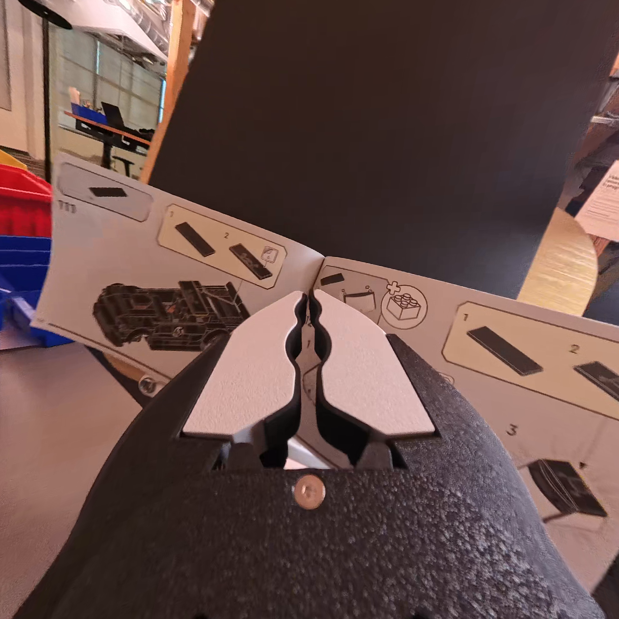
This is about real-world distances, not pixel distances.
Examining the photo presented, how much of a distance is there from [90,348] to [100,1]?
246.20 inches

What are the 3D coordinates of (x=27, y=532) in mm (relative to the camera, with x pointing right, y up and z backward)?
(-231, -183, -213)

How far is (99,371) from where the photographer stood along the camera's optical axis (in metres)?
0.38

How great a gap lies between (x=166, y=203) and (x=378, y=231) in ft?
0.48

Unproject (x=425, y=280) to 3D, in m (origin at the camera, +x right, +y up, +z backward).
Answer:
(0.061, 0.015, -0.136)

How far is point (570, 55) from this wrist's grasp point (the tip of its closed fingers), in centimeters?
24.3

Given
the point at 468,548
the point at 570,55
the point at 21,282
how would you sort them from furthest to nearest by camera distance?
the point at 21,282, the point at 570,55, the point at 468,548

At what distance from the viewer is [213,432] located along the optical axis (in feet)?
0.21

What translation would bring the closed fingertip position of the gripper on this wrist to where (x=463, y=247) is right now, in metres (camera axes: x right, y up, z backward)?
(0.107, 0.035, -0.036)

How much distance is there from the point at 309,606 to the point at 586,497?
152 millimetres

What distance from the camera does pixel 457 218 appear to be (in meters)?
0.18

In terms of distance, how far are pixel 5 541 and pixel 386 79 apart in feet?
1.49

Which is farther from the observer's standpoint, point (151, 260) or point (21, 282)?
point (21, 282)

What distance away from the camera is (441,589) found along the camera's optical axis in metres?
0.04

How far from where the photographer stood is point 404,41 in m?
0.18

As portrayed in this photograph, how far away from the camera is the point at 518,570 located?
40 millimetres

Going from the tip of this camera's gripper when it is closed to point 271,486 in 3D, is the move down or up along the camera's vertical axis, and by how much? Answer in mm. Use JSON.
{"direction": "down", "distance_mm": 42}

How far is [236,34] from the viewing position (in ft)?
0.63

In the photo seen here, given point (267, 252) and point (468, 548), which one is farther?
point (267, 252)

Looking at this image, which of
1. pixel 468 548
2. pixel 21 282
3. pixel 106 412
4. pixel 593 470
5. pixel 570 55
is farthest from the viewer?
pixel 21 282

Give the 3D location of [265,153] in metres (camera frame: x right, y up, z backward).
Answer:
(-0.032, 0.113, -0.189)

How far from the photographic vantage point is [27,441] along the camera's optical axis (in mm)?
270

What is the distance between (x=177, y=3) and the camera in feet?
10.36

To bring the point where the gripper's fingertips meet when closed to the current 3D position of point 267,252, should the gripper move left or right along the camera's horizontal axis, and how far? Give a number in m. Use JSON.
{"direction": "left", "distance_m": 0.028}

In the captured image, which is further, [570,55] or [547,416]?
[570,55]

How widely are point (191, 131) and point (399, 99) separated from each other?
0.501 ft

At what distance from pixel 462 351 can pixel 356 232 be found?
0.10m
